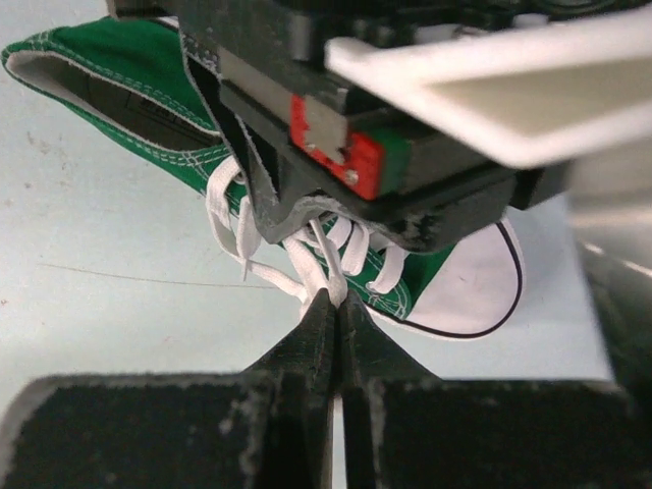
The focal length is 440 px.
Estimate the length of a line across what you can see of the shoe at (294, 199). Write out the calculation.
True size ~ 24.7 cm
Edge pixels: (21, 41), (505, 321)
Size in pixels = sqrt((505 - 21)**2 + (321 - 41)**2) = 559 px
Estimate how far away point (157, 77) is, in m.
0.189
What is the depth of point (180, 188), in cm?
25.2
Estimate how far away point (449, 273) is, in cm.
22.1
